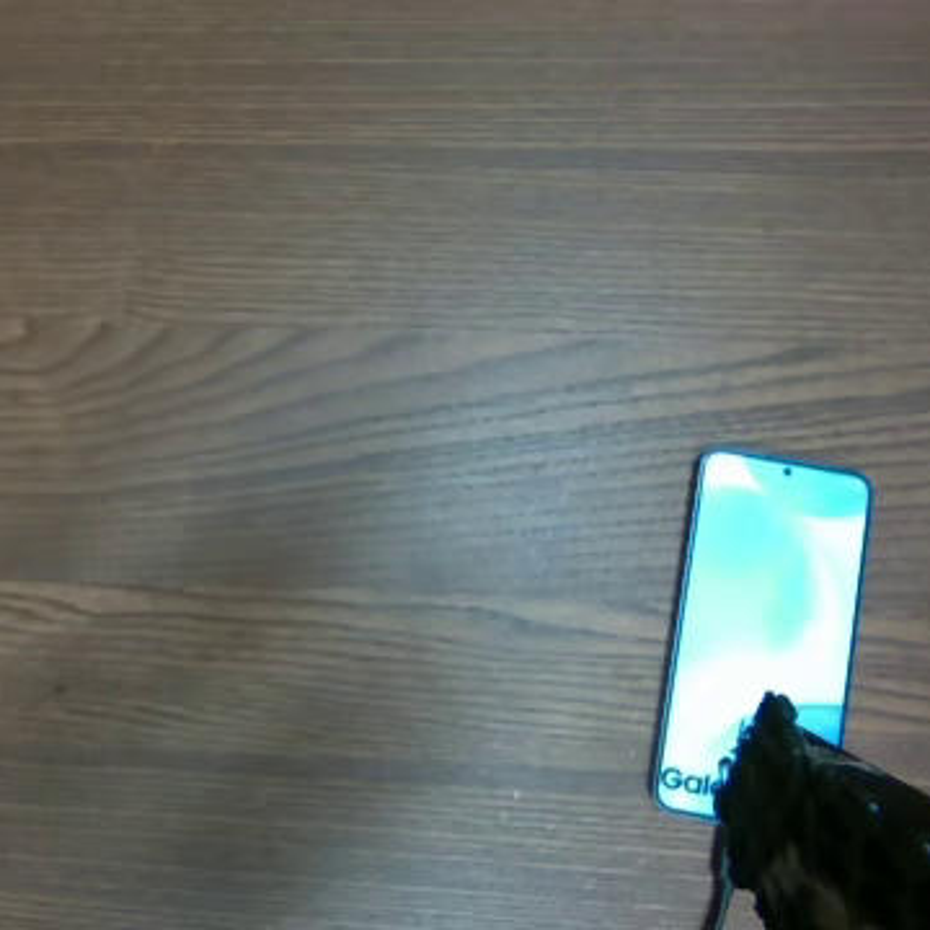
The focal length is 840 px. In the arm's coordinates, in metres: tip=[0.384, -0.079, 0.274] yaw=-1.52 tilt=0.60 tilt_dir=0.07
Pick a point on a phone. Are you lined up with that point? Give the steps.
Phone: at (781, 512)
Where the gripper would land, going straight down: (355, 633)
Error right in the image ≈ 0.186 m
Error up in the image ≈ 0.055 m
Image right, in the arm's axes = (cos(yaw), sin(yaw)) = (cos(-1.52), sin(-1.52)) = (0.051, -0.999)
Image up, in the arm's axes = (-sin(yaw), cos(yaw)) = (0.999, 0.051)
Move = error right * image right + error up * image up = 0.186 * (0.051, -0.999) + 0.055 * (0.999, 0.051) = (0.064, -0.183) m
New position = tip + move = (0.384, -0.079) + (0.064, -0.183) = (0.448, -0.262) m
Distance to move = sqrt(0.064^2 + (-0.183)^2) = 0.194 m
Lined up (within 0.02 m)? 0.194 >= 0.02, so no
